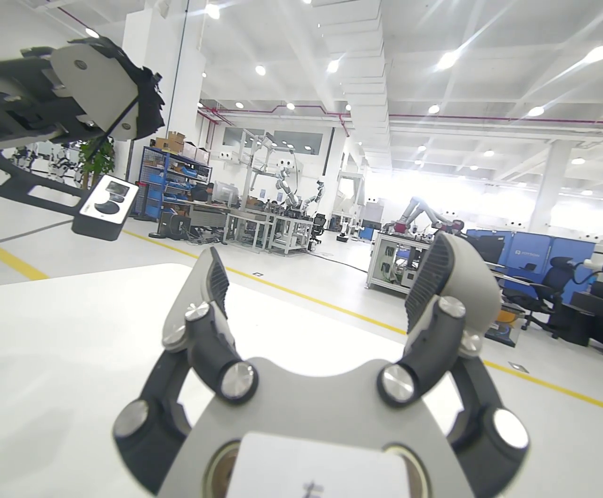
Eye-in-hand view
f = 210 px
Question: The spot at (317, 43) to the spot at (489, 70), how far?
1. 3.45 m 2. 4.89 m
Answer: 1

Question: what depth is the spot at (525, 408) at
1. 1.03 m 2. 1.51 m
Answer: 2

Question: The spot at (489, 70) or the spot at (503, 206), farther from camera?
1. the spot at (489, 70) 2. the spot at (503, 206)
Answer: 2

Question: Give me the depth of the spot at (332, 85).
1. 5.28 m 2. 2.71 m 3. 10.29 m
Answer: 1

